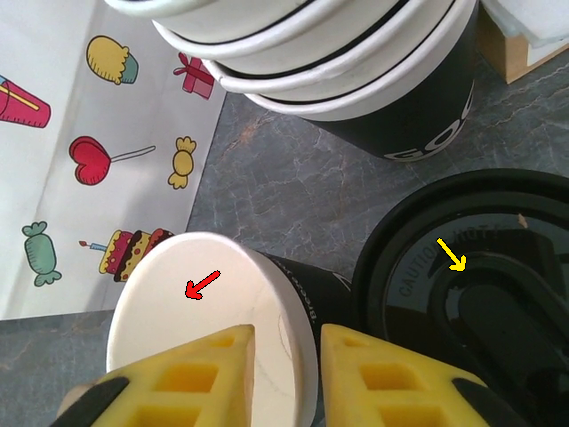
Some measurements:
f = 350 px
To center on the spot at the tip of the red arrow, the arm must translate left.
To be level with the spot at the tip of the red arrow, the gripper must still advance 45 mm.
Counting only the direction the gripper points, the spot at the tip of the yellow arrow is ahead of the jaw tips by 11 mm.
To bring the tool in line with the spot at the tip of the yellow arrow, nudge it right.
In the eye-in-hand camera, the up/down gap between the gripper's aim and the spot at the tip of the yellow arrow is 16 mm up.
